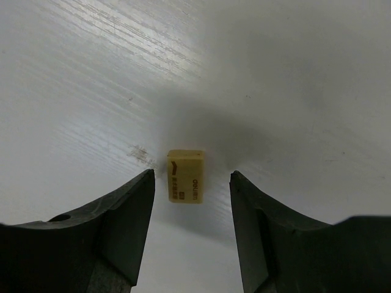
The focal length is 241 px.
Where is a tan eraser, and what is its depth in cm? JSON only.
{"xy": [186, 176], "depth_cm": 14.6}
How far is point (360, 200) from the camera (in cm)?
16.0
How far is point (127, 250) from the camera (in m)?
0.10
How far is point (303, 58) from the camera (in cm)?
12.9
